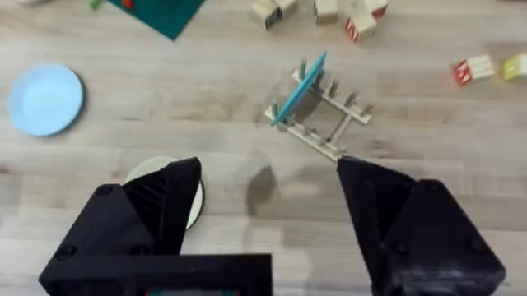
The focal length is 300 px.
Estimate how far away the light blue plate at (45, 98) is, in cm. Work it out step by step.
True span: about 12.3 cm
Edge pixels: (8, 100), (85, 100)
Apparent span = 85 - 8 = 77 px
Distance from the camera = focal length * true span / apparent span = 300 * 12.3 / 77 = 47.9 cm
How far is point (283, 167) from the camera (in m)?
0.427
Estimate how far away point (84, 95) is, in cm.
46.0
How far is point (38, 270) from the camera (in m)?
0.419
